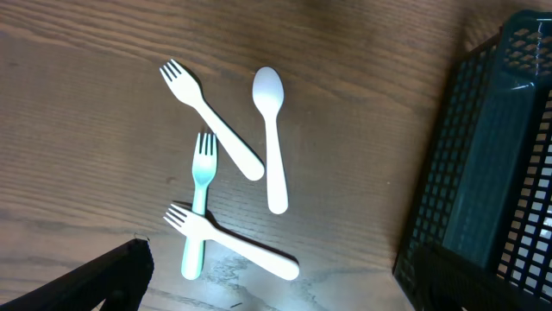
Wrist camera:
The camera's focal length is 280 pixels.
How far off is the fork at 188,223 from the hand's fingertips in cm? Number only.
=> 23.1
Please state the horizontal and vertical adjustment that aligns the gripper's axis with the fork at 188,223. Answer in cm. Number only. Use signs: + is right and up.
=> (-9.7, -12.6)
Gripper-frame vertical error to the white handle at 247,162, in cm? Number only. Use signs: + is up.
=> -6.9
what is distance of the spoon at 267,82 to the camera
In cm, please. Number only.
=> 30.4
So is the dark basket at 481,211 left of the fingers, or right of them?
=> right
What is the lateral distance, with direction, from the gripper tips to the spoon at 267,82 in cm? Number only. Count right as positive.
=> -1.1
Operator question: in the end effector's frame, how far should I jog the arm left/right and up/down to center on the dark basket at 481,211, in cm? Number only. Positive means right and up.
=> (+23.4, -12.5)
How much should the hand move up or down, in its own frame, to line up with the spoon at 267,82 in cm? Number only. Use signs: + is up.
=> +1.0
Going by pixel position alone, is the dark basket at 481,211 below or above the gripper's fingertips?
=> above
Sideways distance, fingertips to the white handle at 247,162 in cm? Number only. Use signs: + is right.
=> -3.3
